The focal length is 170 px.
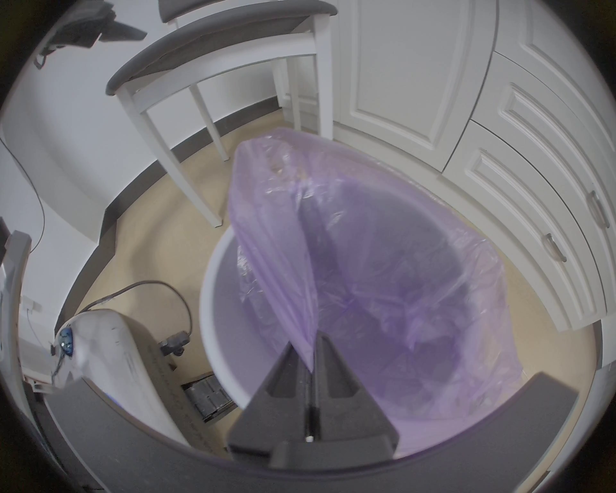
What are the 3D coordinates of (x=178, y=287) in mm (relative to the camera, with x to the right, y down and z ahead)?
(-354, 111, 377)

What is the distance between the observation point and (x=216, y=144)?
1.834ft

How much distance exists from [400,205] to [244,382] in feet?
0.63

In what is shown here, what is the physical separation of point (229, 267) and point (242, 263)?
0.54 inches

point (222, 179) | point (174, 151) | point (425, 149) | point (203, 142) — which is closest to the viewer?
point (425, 149)

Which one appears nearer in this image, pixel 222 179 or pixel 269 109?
pixel 222 179

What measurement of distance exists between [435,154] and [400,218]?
412 millimetres

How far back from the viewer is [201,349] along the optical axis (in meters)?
0.30

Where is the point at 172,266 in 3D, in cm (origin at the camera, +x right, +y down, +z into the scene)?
(-40.3, 5.8, 41.0)

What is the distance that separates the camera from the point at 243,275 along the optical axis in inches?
5.93

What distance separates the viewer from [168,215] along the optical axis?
515 millimetres

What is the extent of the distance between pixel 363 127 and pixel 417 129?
191 mm

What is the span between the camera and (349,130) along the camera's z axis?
21.30 inches

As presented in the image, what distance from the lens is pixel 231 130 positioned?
78.4 centimetres

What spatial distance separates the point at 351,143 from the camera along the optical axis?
0.58 meters

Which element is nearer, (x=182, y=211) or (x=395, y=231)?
(x=395, y=231)

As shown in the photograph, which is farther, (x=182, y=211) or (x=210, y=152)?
(x=210, y=152)

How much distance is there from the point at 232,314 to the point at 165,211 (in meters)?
0.67

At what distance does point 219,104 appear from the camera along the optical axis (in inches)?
25.27

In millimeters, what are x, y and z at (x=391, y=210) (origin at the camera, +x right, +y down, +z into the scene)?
(82, -36, 151)

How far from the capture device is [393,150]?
0.46 meters

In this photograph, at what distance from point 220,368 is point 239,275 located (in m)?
0.08

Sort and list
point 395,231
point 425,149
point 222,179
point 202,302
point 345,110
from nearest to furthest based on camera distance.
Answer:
point 202,302 → point 395,231 → point 425,149 → point 345,110 → point 222,179
